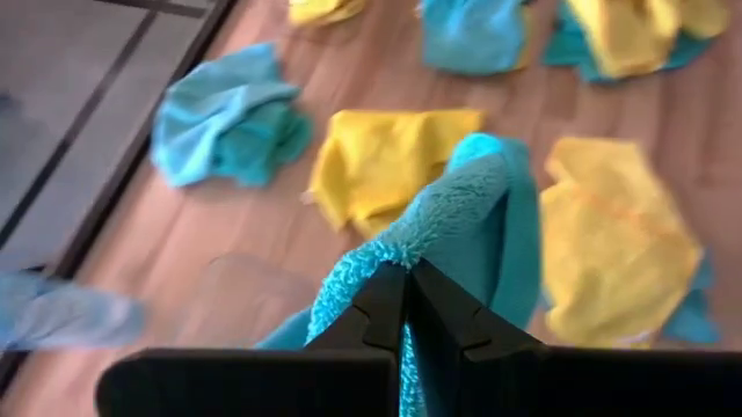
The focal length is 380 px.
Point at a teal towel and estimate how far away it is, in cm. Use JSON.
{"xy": [568, 50], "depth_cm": 48.9}
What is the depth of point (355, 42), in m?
0.555
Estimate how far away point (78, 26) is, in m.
2.013
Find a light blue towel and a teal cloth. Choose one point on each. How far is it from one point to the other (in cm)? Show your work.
Light blue towel: at (472, 28), depth ≈ 48.2 cm
Teal cloth: at (230, 132), depth ≈ 44.2 cm
Gap across the image ≈ 33.0 cm
Depth gap = 48.2 - 44.2 = 4.0 cm
Distance = sqrt(gap across the image^2 + depth gap^2) = sqrt(33.0^2 + 4.0^2) = 33.2 cm
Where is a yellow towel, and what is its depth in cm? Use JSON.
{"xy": [622, 249], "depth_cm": 34.8}
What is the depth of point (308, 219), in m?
0.460
